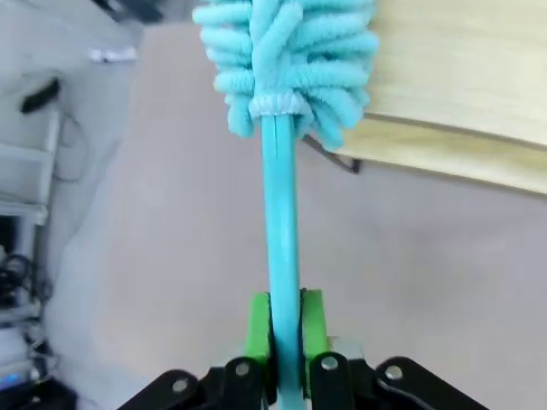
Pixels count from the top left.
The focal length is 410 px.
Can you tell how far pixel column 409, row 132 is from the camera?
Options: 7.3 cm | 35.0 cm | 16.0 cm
35.0 cm
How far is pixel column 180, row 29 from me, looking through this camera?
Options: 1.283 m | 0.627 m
0.627 m
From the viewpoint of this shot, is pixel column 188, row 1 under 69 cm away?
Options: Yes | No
No
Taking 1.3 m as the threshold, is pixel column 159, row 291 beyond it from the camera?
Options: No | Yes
No
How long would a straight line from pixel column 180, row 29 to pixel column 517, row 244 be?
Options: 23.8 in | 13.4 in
23.8 in
